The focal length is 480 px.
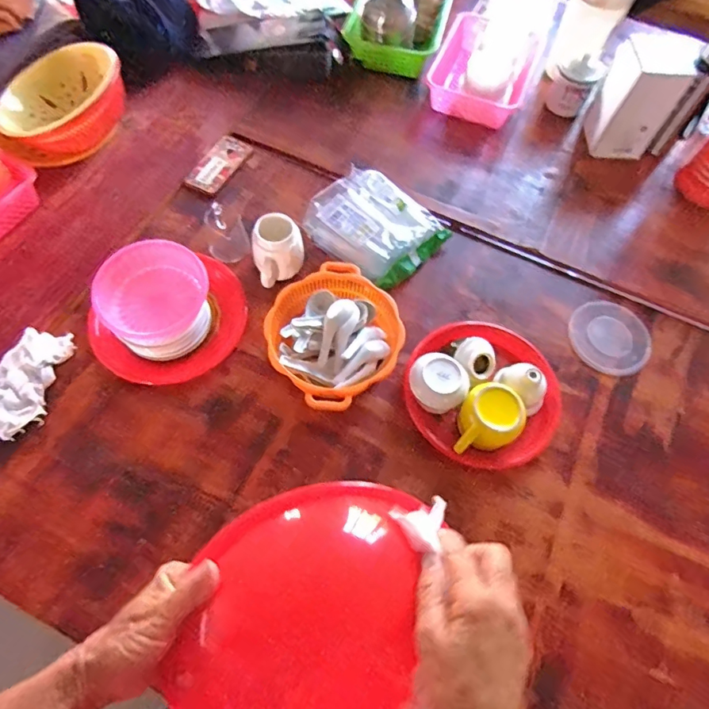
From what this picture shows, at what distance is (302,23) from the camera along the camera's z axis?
3.640 ft

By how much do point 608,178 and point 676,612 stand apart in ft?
2.768

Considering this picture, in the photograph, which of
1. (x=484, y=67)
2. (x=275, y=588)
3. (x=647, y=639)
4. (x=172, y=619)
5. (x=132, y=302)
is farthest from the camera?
(x=484, y=67)

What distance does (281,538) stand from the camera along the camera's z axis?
1.258ft

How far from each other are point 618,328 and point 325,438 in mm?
561

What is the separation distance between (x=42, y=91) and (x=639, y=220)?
1260 mm

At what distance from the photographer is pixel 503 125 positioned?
1.079 m

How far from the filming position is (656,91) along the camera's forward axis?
3.093ft

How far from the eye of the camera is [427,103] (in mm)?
1119

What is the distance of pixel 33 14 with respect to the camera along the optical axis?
1.013m

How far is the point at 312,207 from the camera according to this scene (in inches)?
35.87

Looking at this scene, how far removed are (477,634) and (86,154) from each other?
110.1 cm

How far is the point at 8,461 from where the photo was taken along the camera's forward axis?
29.49 inches

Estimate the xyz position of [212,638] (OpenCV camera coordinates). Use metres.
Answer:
(-0.104, 0.206, 0.353)

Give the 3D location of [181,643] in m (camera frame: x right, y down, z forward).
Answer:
(-0.123, 0.205, 0.344)

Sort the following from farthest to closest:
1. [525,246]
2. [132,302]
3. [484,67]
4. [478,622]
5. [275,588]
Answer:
[484,67] → [525,246] → [132,302] → [275,588] → [478,622]

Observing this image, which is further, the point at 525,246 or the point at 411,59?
the point at 411,59

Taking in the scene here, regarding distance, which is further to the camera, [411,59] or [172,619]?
[411,59]

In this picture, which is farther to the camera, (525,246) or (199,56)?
(199,56)

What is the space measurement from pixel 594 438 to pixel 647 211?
53.8 centimetres

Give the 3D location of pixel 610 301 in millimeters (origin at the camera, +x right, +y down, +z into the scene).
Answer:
(472, -97, 896)

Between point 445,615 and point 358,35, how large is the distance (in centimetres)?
122.3

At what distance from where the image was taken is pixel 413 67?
45.15 inches
